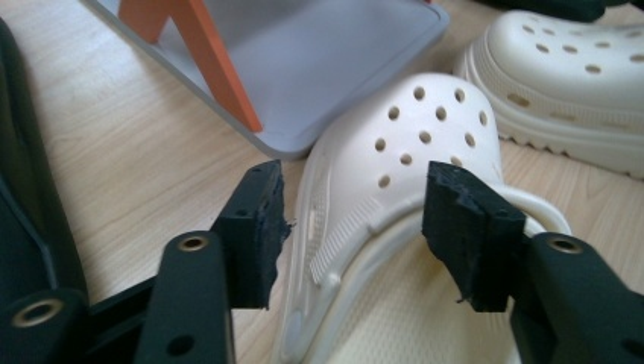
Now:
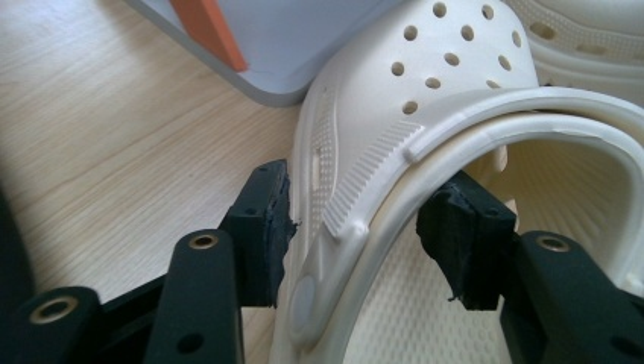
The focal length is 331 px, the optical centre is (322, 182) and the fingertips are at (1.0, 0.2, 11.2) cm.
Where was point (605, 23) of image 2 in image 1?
[571, 96]
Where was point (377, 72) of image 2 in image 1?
[363, 146]
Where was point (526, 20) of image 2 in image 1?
[503, 92]
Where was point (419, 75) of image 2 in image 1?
[397, 151]
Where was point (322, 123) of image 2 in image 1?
[319, 184]
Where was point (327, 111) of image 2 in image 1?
[323, 174]
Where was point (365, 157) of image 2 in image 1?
[343, 223]
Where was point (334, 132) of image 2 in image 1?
[327, 195]
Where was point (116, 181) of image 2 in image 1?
[152, 221]
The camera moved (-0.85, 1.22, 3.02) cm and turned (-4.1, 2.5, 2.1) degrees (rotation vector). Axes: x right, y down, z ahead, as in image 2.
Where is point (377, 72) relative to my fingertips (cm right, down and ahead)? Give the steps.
In image 1: (363, 146)
Lens distortion: small
Without the rotation = (363, 146) rotated by (4.1, -2.5, -2.1) degrees = (347, 121)
Shift in y = 121 − 72 = 49 px
Pixels from centre = 121 − 182 = -61 px
Depth = (focal length × move down − pixels from centre × move ahead) / shift = (331 × 1.22 − (-61) × 3.02) / 49 = (403.82 − (-184.22)) / 49 = 588.04 / 49 = 12.0 cm
Right of the camera = (x − centre x) × depth / focal length = (377 − 322) × 12.0 / 331 = 2.0 cm
Down from the camera = (y − centre y) × depth / focal length = (72 − 182) × 12.0 / 331 = -4.0 cm
Offset = (right, down, depth) − fingertips = (2.0, -4.0, 12.0) − (1.0, 0.2, 11.2) = (1.0, -4.2, 0.8) cm
Between the fingers? no
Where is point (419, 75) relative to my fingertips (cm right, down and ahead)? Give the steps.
In image 1: (397, 151)
Lens distortion: small
Without the rotation = (397, 151) rotated by (4.1, -2.5, -2.1) degrees = (381, 125)
Shift in y = 125 − 75 = 50 px
Pixels from centre = 125 − 182 = -57 px
Depth = (focal length × move down − pixels from centre × move ahead) / shift = (331 × 1.22 − (-57) × 3.02) / 50 = (403.82 − (-172.14)) / 50 = 575.96 / 50 = 11.5 cm
Right of the camera = (x − centre x) × depth / focal length = (419 − 322) × 11.5 / 331 = 3.4 cm
Down from the camera = (y − centre y) × depth / focal length = (75 − 182) × 11.5 / 331 = -3.7 cm
Offset = (right, down, depth) − fingertips = (3.4, -3.7, 11.5) − (1.0, 0.2, 11.2) = (2.4, -3.9, 0.3) cm
Between the fingers? no
